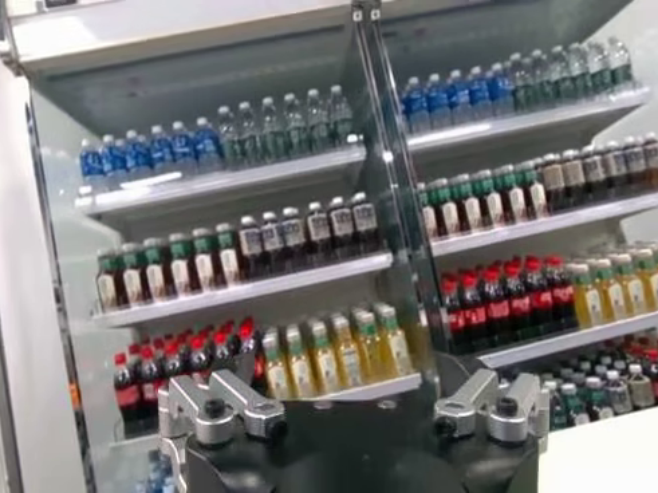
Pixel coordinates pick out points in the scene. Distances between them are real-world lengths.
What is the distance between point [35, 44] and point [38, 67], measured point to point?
about 0.06 meters

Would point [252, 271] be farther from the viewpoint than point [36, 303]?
no

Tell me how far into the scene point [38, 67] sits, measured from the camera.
about 1.22 meters

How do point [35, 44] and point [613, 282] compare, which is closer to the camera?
point [35, 44]

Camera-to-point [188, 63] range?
about 1.34 meters

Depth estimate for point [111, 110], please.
about 1.44 meters

